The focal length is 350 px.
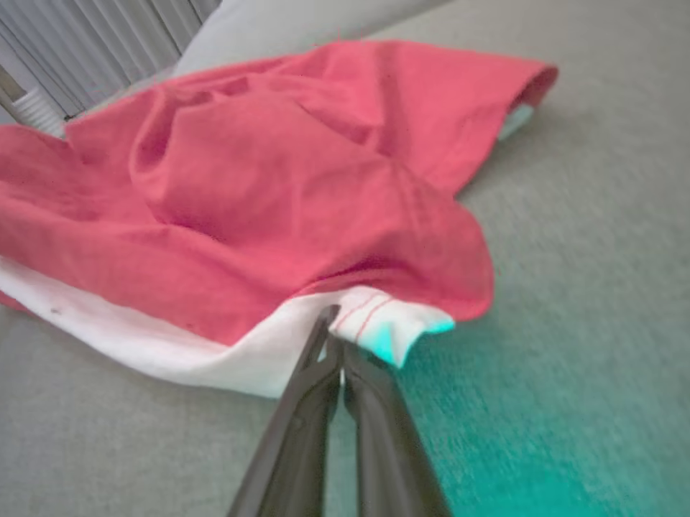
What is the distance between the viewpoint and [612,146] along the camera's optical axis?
136 mm

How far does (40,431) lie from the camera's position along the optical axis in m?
0.136

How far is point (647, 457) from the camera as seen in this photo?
78 mm

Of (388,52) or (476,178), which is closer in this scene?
(476,178)

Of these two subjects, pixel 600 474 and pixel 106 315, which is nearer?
pixel 600 474

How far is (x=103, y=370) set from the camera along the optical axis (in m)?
0.145

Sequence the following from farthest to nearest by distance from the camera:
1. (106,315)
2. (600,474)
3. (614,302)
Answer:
(106,315)
(614,302)
(600,474)

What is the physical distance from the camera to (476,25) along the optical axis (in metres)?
0.253

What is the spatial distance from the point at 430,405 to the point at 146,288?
0.376 feet

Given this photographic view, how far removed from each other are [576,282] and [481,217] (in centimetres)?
4.0

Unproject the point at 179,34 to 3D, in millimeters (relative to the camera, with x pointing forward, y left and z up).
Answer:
(3224, 1475, 1991)

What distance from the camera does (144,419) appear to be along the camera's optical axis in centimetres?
12.4

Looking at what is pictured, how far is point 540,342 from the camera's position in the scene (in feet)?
0.329

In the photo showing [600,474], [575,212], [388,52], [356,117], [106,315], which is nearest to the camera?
[600,474]

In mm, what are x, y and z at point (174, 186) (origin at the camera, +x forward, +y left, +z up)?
(148, 71, 30)

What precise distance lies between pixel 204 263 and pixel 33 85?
4304 mm

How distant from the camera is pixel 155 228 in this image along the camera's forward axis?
0.149 m

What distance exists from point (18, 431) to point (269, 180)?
0.507 ft

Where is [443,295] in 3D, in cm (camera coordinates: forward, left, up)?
(10.7, -3.0, -1.1)

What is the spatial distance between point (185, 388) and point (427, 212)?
0.349 ft

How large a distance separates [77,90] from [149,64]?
29.90 inches

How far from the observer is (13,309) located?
20.5cm

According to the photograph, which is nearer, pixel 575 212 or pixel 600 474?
pixel 600 474
